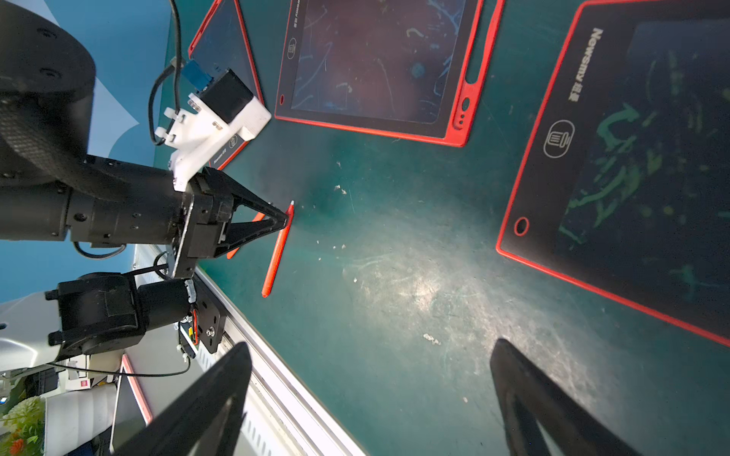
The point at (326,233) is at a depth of 26 centimeters.
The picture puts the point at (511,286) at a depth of 17 centimeters.
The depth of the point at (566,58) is 15 centimeters.
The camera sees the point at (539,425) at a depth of 7 centimeters.
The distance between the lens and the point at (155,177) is 19 centimeters.
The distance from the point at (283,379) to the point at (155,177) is 24 centimeters.
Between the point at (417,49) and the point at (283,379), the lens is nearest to the point at (417,49).
